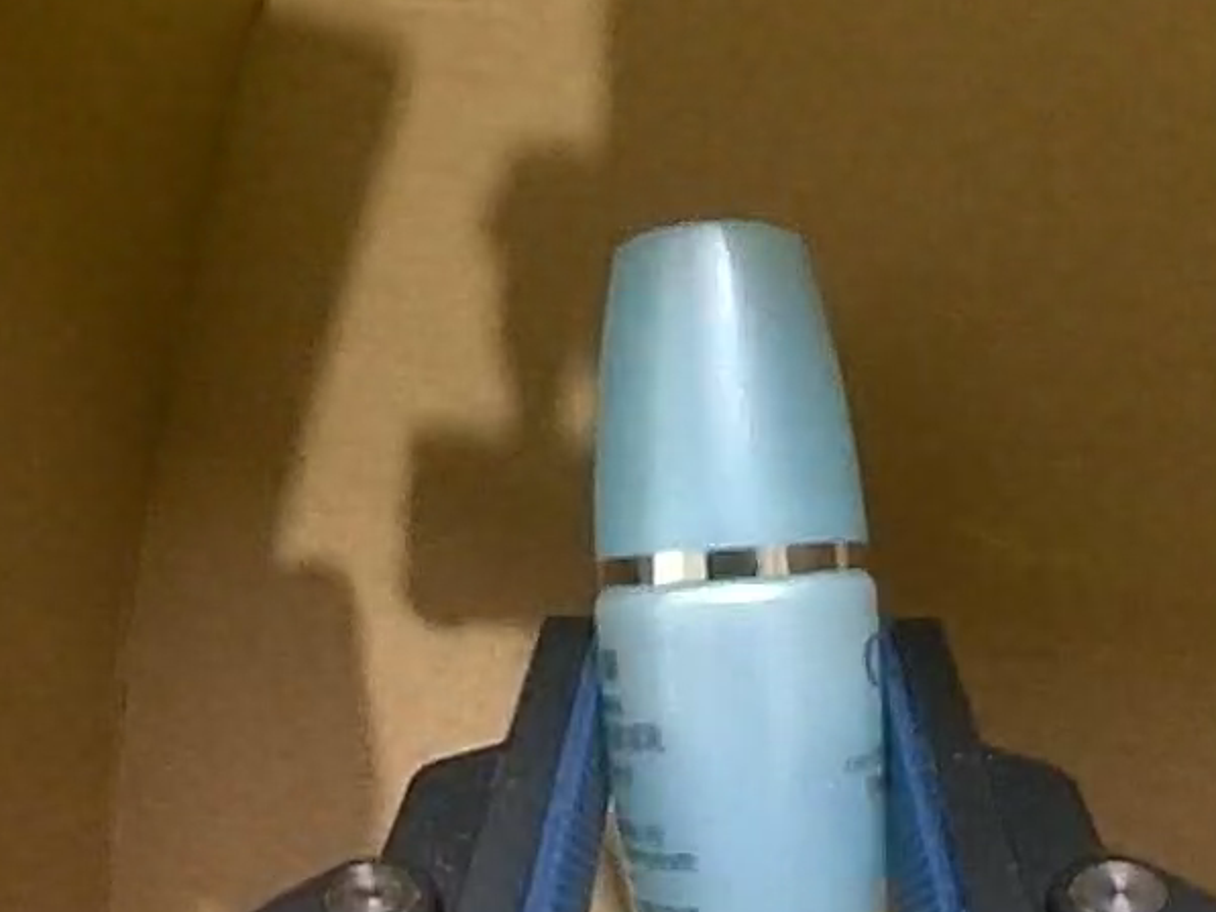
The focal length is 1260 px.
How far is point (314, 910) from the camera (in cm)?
7.6
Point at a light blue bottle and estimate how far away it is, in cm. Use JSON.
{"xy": [736, 617], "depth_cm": 10.2}
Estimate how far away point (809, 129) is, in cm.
14.9
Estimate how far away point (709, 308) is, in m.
0.113
